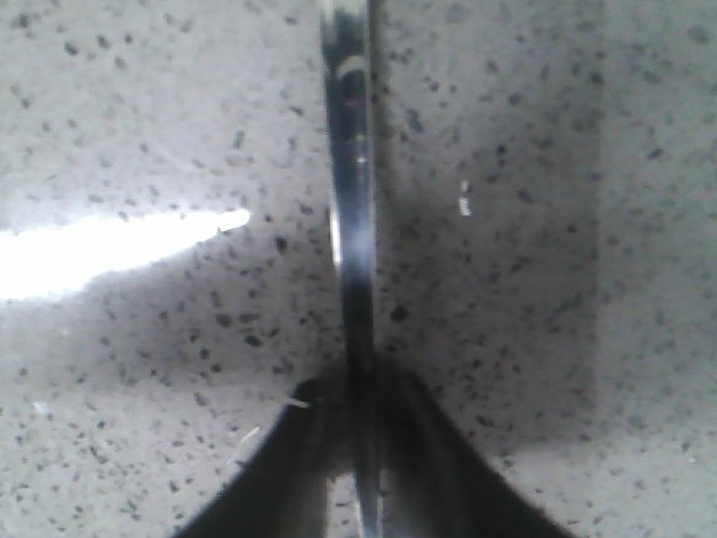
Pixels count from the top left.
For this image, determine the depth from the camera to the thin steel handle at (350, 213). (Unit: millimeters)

110 millimeters

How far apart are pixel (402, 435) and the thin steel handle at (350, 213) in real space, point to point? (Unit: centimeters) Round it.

4 centimeters

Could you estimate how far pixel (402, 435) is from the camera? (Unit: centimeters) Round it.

9 centimeters

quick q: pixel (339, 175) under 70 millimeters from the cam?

no

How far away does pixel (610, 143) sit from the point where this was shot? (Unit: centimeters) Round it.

11 centimeters

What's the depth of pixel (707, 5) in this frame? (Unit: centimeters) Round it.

10 centimeters

